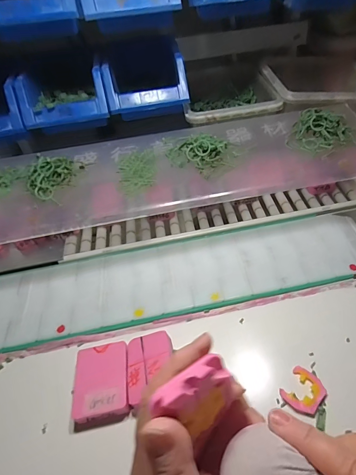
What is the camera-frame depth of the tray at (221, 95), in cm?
59.7
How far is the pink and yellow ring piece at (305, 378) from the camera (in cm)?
32.5
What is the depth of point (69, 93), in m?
0.463
